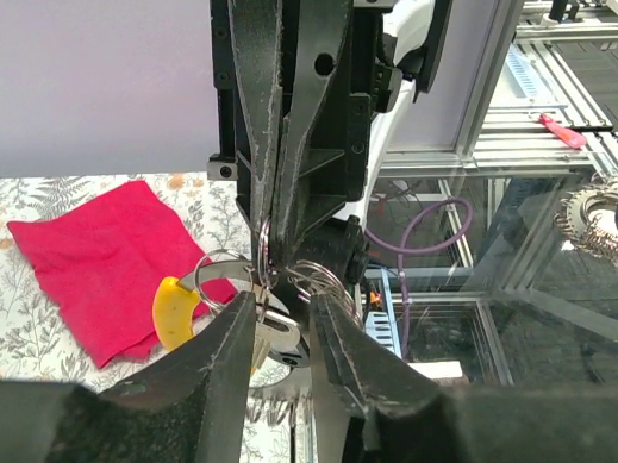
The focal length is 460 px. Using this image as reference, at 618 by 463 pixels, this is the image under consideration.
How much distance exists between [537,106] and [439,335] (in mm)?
578

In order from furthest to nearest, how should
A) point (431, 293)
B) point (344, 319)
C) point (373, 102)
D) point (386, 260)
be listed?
point (386, 260), point (431, 293), point (373, 102), point (344, 319)

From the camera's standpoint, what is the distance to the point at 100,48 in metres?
0.67

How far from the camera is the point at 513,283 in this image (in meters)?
0.64

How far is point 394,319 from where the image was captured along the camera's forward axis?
0.60 meters

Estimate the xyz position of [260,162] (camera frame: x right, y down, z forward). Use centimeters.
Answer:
(-1.7, -2.4, 16.4)

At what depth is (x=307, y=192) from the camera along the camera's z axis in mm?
200

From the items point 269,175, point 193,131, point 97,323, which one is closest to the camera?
point 269,175

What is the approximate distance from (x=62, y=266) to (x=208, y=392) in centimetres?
63.8

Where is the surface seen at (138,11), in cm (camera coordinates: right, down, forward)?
(-23.7, -30.6, 63.9)

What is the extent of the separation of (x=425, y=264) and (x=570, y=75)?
0.65 m

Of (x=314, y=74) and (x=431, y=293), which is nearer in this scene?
(x=314, y=74)

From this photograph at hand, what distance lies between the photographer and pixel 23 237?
646mm

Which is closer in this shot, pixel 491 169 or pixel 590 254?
pixel 590 254

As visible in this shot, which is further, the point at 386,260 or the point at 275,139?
the point at 386,260

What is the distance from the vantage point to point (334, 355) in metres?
0.09

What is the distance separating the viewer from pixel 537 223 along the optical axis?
712 mm

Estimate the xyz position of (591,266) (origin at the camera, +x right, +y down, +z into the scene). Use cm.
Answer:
(39.4, 4.9, 65.5)

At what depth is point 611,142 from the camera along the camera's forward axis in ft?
2.79

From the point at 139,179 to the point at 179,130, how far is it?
106 mm

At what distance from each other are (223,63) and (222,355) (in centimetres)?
15.3

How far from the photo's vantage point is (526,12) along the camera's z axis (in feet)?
3.79

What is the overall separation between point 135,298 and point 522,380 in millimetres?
481
